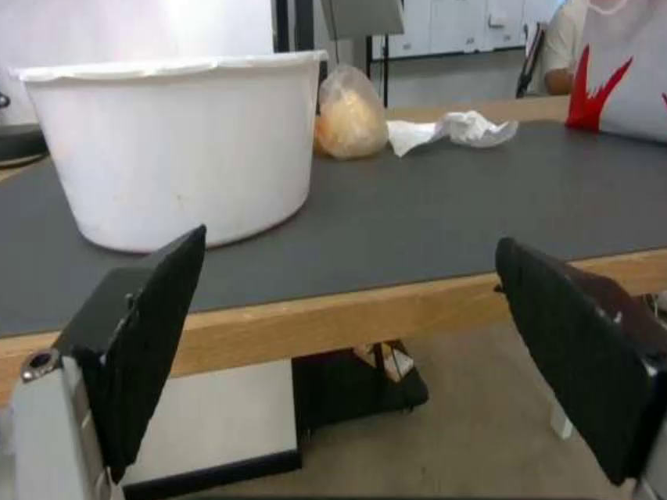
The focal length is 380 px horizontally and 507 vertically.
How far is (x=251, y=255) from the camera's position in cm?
24.3

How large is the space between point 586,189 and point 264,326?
0.30m

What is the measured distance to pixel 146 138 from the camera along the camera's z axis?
20.4 cm

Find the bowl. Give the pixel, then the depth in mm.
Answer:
[172,154], 210 mm

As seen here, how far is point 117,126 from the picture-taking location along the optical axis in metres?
0.20

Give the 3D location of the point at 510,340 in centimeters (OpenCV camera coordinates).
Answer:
(70.7, 27.1, 154.1)

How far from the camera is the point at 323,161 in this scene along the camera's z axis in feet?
1.46

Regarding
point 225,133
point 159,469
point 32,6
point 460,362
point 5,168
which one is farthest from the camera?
point 460,362

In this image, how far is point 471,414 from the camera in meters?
1.24

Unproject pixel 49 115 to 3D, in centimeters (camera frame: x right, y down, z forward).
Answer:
(-16.6, -5.9, 21.3)

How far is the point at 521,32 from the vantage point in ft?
10.68

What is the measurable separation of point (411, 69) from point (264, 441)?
284.6cm

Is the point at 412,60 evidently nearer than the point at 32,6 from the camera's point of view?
No

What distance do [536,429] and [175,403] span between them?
106.7 centimetres

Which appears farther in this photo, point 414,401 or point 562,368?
point 414,401

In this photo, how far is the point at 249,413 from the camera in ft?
3.35

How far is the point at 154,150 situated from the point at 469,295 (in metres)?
0.19

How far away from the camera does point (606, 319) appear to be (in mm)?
83
